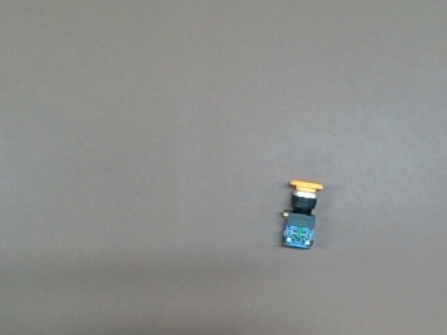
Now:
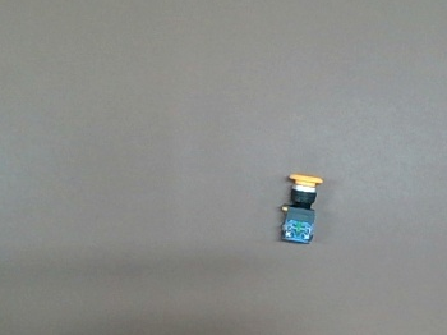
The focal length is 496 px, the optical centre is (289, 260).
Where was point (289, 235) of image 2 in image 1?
[289, 241]
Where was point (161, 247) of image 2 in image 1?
[163, 252]
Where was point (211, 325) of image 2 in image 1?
[212, 330]
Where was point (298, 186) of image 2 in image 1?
[298, 192]
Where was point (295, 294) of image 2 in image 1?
[296, 299]
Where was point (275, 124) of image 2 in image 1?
[276, 131]
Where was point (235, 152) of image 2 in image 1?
[237, 158]
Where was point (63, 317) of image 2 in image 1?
[65, 322]
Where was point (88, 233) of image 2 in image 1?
[90, 238]
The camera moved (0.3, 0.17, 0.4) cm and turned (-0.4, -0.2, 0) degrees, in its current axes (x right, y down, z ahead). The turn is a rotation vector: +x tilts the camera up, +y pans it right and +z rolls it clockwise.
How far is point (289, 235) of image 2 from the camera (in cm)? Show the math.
Same point in image 1: (289, 241)
Lens distortion: small
Corrected for the turn = (289, 241) rotated by (0.4, 0.2, 0) degrees = (291, 238)
Parallax in y = 238 − 235 = 3 px, too small to triangulate
Depth by eye ≈ 57.4 cm
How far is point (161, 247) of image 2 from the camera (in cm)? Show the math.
Same point in image 1: (163, 252)
Lens distortion: small
Corrected for the turn = (163, 252) rotated by (0.4, 0.2, 0) degrees = (165, 249)
Parallax in x = 165 − 161 = 4 px, too small to triangulate
Depth by eye ≈ 59.9 cm
